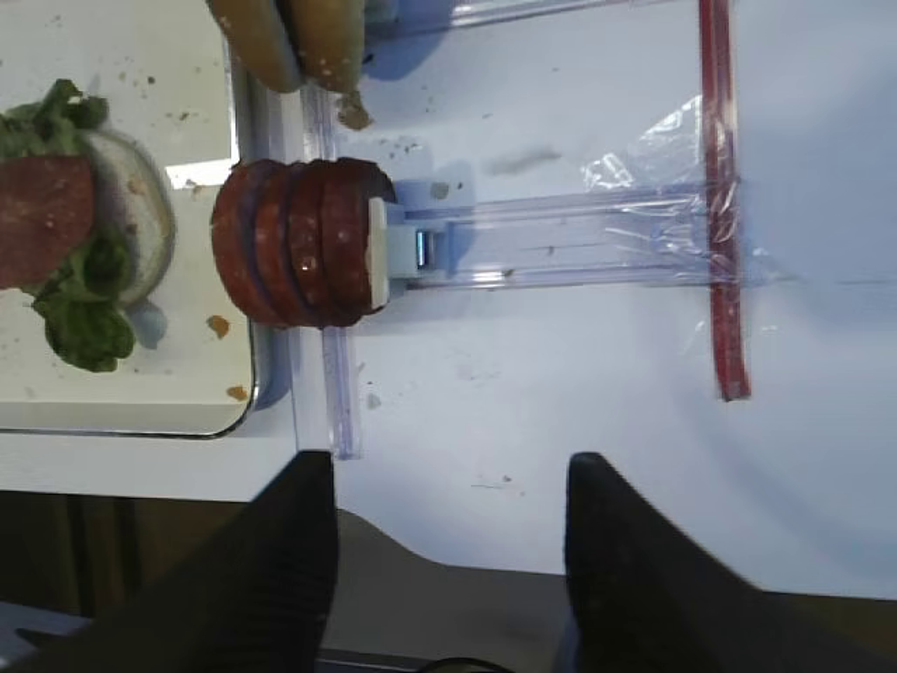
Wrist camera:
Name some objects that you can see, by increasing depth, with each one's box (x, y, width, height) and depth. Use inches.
bread bun: [207, 0, 94, 93]; 8.7 in
bread bun: [282, 0, 84, 94]; 8.9 in
red salami slice: [212, 160, 75, 167]; 9.6 in
red salami slice: [255, 164, 66, 163]; 9.6 in
red salami slice: [321, 158, 76, 156]; 9.7 in
red salami slice: [289, 160, 73, 167]; 9.7 in
red tape strip: [699, 0, 52, 401]; 10.1 in
red salami slice: [0, 157, 94, 133]; 12.1 in
green lettuce leaf: [32, 293, 104, 80]; 12.1 in
green lettuce leaf: [56, 227, 76, 74]; 12.1 in
bread bun: [81, 132, 93, 174]; 12.5 in
green lettuce leaf: [0, 80, 108, 80]; 12.5 in
white metal tray: [0, 0, 265, 436]; 12.7 in

